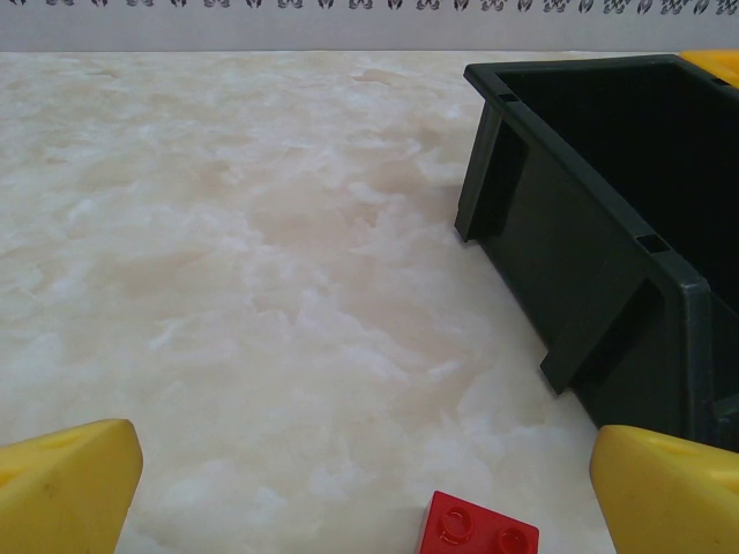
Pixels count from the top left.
Q: Is the point at (208,147) set back farther from the camera than the point at (693,100)? Write 1 for yes and 0 for no.
A: 1
Q: Calculate the distance from the point at (693,100) to the point at (328,536). I need it in mm. Digits only.
A: 252
Q: Along the viewing direction, how far away is the point at (440,109) in mm? Digits only.
A: 344
